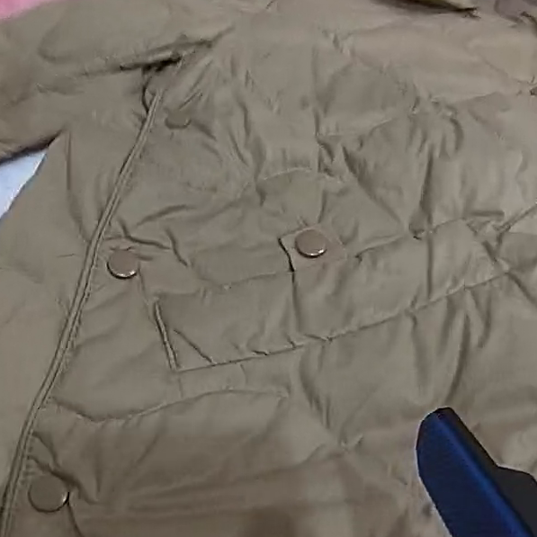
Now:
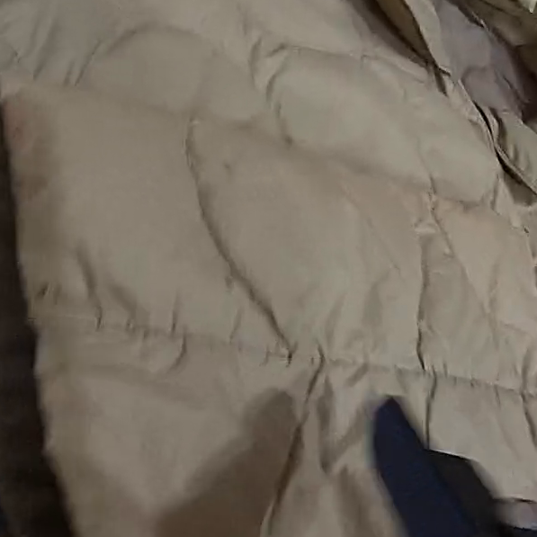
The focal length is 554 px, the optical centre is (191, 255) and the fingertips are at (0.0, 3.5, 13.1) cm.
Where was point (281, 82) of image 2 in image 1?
[357, 47]
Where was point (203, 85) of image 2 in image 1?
[315, 61]
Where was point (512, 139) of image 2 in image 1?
out of view
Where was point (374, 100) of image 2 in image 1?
[422, 36]
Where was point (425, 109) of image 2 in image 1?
[461, 28]
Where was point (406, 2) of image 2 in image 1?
out of view
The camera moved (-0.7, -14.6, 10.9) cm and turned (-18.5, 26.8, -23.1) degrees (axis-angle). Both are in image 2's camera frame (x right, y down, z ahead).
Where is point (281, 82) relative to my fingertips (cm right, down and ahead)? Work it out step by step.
Match in image 1: (357, 47)
Lens distortion: significant, but it mostly cancels in the depth
With the camera's turn undone = (357, 47) rotated by (18.5, -26.8, 23.1) degrees = (217, -124)
Parallax in y = -124 − 82 = -206 px
Pixels from centre = -124 − 255 = -379 px
Depth = (focal length × move down − pixels from centre × move ahead) ÷ parallax = (554 × (-14.6) − (-379) × 10.9) ÷ (-206) = (-8088.4 − (-4131.1)) ÷ (-206) = -3957.3 ÷ (-206) = 19.2 cm
Right of the camera ≈ 3.2 cm
Down from the camera ≈ -6.3 cm
Offset = (right, down, depth) − fingertips = (3.2, -6.3, 19.2) − (0.0, 3.5, 13.1) = (3.2, -9.8, 6.1) cm
Between the fingers? no
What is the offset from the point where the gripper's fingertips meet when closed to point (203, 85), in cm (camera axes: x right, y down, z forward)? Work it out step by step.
Match in image 1: (315, 61)
Lens distortion: significant, but it mostly cancels in the depth
With the camera's turn undone = (315, 61) rotated by (18.5, -26.8, 23.1) degrees = (172, -138)
Parallax in y = -138 − 85 = -223 px
Pixels from centre = -138 − 255 = -393 px
Depth = (focal length × move down − pixels from centre × move ahead) ÷ parallax = (554 × (-14.6) − (-393) × 10.9) ÷ (-223) = (-8088.4 − (-4283.7)) ÷ (-223) = -3804.7 ÷ (-223) = 17.1 cm
Right of the camera ≈ 0.4 cm
Down from the camera ≈ -5.4 cm
Offset = (right, down, depth) − fingertips = (0.4, -5.4, 17.1) − (0.0, 3.5, 13.1) = (0.4, -8.9, 4.0) cm
Between the fingers? no
